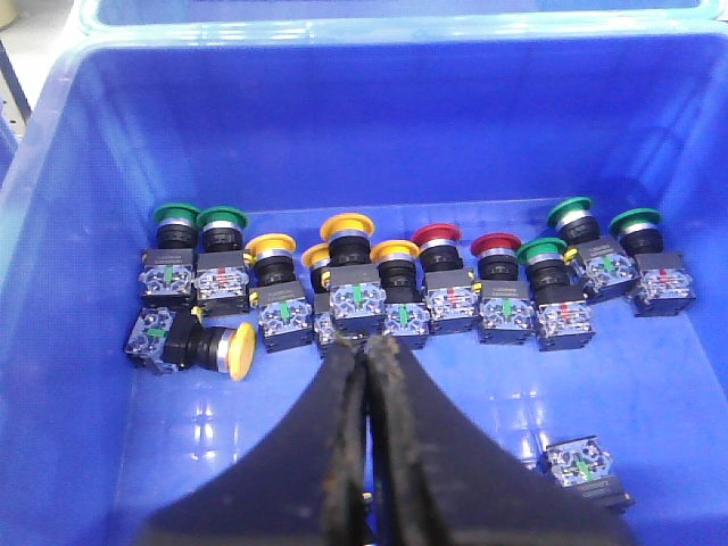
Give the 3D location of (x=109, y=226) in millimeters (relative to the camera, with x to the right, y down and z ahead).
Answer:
(-159, -13, 350)

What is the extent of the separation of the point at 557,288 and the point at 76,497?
0.321 meters

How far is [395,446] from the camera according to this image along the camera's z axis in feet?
0.248

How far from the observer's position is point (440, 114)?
1.279 ft

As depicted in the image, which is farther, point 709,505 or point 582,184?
point 582,184

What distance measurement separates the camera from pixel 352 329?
14.41 inches

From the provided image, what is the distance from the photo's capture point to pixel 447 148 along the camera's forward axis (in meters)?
0.419

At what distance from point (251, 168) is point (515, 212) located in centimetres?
22.0

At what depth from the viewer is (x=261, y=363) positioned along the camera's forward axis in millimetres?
387

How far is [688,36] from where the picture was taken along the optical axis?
1.172 ft

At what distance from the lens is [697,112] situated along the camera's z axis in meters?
0.394

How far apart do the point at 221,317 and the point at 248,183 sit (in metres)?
0.105

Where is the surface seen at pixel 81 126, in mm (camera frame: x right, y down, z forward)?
(-161, -69, 319)

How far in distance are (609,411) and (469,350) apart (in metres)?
0.098

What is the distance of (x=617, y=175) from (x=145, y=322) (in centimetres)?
38.0

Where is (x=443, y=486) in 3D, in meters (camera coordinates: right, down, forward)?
(0.008, 0.025, 0.059)

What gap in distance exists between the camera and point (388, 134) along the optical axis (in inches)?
15.82

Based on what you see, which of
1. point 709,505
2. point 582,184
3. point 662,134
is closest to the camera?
point 709,505

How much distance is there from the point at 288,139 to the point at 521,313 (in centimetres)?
20.5

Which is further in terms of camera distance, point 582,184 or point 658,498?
point 582,184

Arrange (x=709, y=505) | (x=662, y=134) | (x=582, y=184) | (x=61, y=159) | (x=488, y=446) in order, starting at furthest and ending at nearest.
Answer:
1. (x=582, y=184)
2. (x=662, y=134)
3. (x=709, y=505)
4. (x=61, y=159)
5. (x=488, y=446)

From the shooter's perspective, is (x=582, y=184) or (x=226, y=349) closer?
(x=226, y=349)

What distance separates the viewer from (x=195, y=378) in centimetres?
37.8
